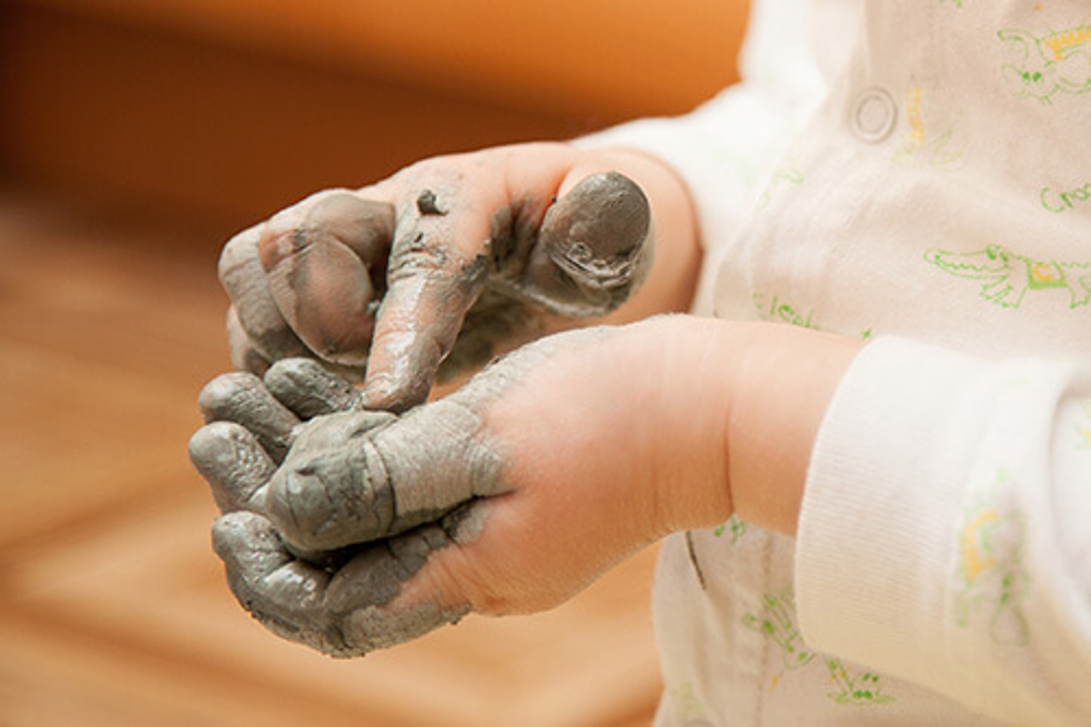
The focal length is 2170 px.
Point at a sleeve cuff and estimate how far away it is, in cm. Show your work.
Pixel: (884, 505)
Edges: (862, 662), (915, 343)
Size in pixels = √((915 - 862)² + (662 - 343)²) = 323 px
Physical size ≈ 6.0 cm
Distance from the camera = focal length · physical size / size in pixels = 2170 · 6.0 / 323 = 40.3 cm
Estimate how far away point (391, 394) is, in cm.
43.7
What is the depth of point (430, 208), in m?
0.475
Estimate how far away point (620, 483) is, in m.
0.417
